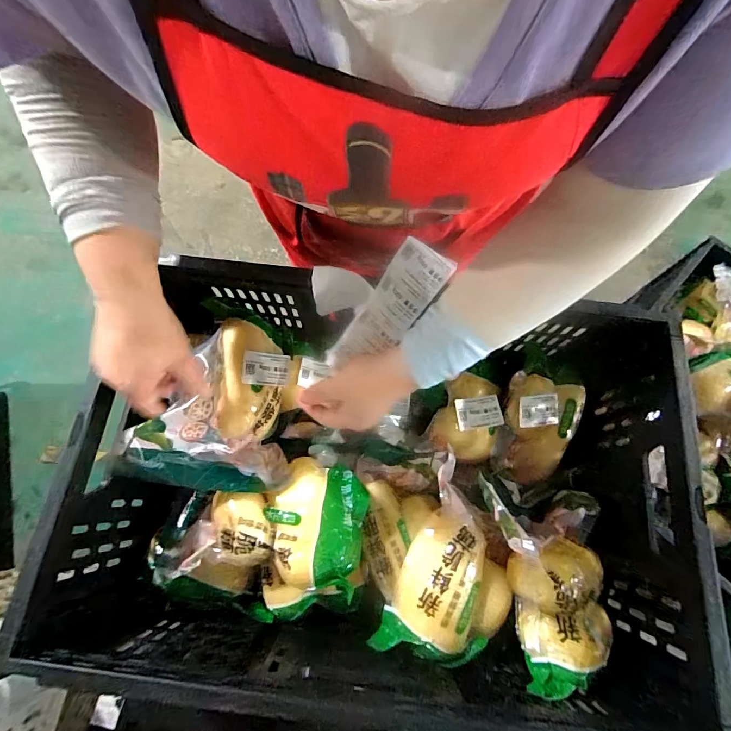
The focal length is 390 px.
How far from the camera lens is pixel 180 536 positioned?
1.496ft

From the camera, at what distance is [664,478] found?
1.290 feet

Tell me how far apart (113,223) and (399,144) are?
24.5 cm

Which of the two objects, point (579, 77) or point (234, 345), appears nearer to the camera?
point (579, 77)

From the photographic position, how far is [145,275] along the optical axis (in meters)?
0.340

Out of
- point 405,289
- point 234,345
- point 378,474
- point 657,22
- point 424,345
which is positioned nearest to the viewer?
point 657,22

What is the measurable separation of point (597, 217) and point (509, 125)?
0.140 meters

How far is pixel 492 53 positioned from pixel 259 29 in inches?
4.10

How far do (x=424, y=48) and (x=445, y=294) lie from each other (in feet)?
0.691

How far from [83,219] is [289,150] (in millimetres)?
200

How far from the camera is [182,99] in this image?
210mm

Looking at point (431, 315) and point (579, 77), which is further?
point (431, 315)

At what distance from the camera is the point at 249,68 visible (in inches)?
7.33

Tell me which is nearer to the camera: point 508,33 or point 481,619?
point 508,33

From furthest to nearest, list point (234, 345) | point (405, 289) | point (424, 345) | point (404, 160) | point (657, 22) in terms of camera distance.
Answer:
point (234, 345), point (405, 289), point (424, 345), point (404, 160), point (657, 22)

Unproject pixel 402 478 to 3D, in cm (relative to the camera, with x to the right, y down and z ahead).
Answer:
(4.9, 15.0, 51.4)

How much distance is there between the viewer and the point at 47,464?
1.256m

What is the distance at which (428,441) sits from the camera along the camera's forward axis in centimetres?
51.2

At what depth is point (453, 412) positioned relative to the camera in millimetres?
498

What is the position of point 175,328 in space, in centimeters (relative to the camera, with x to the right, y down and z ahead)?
(-17.6, -3.4, 36.2)

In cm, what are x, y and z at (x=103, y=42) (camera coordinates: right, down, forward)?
(-13.0, -16.0, 19.6)

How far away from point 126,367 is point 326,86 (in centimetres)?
27.7

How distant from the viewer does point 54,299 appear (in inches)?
55.80
